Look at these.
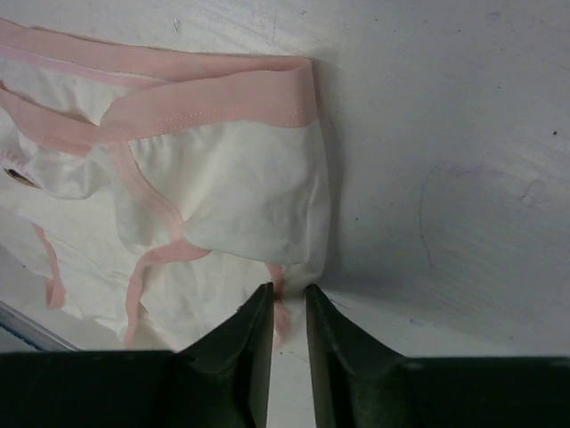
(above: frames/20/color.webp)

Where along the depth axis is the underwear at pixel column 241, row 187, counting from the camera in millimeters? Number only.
121

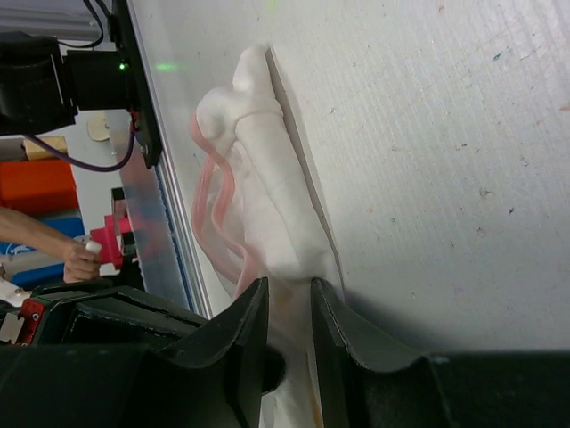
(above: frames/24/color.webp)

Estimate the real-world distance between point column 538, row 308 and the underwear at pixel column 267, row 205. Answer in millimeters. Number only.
101

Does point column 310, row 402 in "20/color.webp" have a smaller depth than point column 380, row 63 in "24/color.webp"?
no

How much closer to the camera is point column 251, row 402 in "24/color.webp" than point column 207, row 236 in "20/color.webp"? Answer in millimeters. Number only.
37

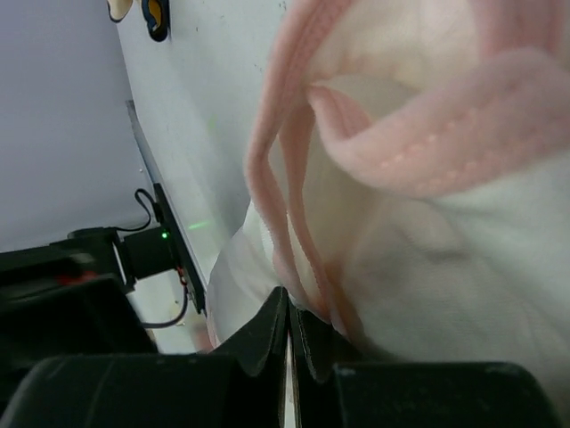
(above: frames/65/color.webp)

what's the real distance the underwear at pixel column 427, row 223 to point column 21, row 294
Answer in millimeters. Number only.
166

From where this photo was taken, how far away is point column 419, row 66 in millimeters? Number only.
64

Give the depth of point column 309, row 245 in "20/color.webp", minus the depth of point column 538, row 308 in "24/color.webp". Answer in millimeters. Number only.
53

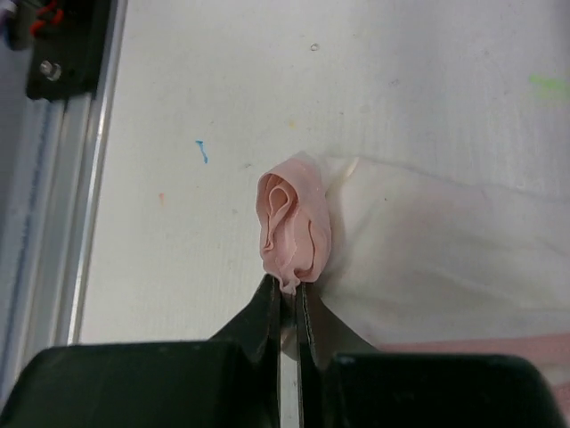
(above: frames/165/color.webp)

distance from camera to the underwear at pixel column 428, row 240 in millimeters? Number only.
135

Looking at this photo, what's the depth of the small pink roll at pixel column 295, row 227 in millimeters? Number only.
138

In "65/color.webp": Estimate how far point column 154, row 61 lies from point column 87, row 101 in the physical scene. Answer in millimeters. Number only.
355

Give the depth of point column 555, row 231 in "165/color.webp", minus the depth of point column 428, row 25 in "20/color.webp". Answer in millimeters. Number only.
34

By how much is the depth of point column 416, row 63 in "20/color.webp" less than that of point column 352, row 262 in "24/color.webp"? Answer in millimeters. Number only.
39

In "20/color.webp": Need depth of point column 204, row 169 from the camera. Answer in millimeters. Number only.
130

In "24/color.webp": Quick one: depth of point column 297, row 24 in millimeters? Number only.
129

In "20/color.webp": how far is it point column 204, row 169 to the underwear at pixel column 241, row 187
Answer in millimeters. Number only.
19

